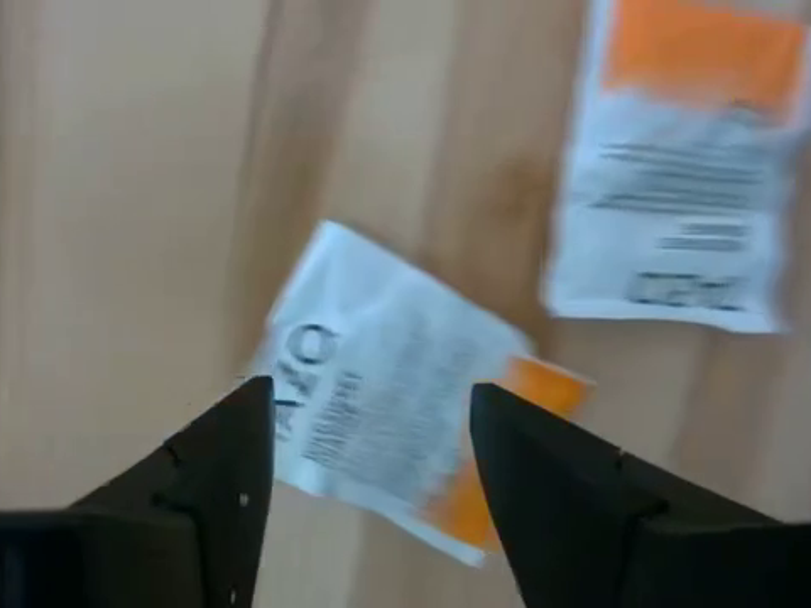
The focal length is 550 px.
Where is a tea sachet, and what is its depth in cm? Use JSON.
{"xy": [396, 406], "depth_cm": 14.4}
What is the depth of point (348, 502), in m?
0.151
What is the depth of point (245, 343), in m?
0.137
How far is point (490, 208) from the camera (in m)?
0.137
